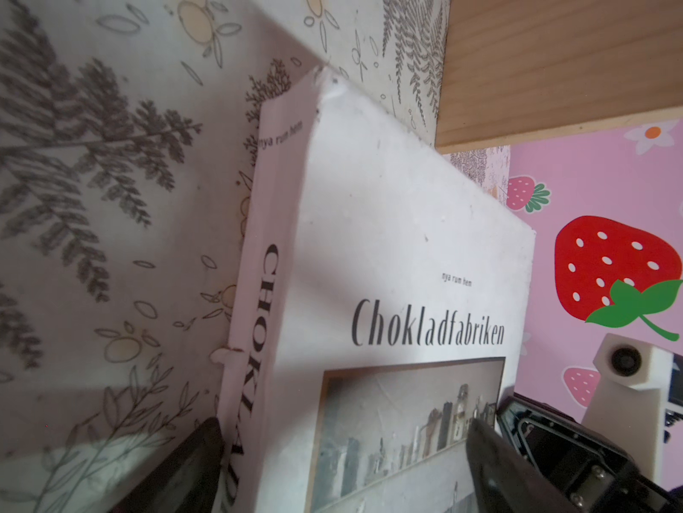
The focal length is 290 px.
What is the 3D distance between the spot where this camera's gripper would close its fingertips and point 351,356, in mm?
24

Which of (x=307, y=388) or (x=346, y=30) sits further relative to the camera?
(x=346, y=30)

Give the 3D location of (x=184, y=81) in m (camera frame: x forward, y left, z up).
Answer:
(0.088, 0.046, 0.048)

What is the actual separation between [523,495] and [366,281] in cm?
6.3

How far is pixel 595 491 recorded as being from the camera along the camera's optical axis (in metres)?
0.165

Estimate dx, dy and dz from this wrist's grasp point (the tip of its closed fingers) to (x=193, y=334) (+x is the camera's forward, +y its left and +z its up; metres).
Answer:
(0.001, 0.049, 0.031)

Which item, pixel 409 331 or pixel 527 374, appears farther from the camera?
pixel 527 374

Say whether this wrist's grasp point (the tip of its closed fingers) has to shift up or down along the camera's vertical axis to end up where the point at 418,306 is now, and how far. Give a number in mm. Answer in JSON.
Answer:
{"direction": "up", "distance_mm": 36}

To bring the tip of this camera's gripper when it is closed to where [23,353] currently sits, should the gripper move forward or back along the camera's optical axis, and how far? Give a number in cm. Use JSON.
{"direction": "back", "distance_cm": 2.8}

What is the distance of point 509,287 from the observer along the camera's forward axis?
0.177 metres

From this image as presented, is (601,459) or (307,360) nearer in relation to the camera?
(307,360)

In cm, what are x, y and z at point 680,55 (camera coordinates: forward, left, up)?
(16.0, -18.7, 10.3)

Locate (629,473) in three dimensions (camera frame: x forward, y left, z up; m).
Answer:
(0.163, -0.174, -0.122)

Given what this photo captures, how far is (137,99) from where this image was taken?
79mm

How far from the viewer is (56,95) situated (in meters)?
0.067

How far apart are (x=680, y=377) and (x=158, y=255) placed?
1.003ft

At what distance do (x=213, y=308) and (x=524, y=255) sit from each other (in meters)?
0.191

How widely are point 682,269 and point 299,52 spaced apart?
25.54 inches

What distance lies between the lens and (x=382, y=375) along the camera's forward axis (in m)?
0.104

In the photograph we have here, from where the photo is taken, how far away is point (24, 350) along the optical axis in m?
0.064

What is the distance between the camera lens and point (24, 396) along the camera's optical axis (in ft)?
0.210

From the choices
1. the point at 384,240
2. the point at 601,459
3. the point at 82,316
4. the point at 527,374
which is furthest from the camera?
the point at 527,374

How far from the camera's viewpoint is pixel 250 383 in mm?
83

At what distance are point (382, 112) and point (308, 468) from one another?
0.349 feet

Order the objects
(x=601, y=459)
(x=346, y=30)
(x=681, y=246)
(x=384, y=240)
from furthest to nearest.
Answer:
(x=681, y=246), (x=601, y=459), (x=346, y=30), (x=384, y=240)

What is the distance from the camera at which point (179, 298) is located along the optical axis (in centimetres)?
8.9

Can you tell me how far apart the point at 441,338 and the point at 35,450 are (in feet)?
0.436
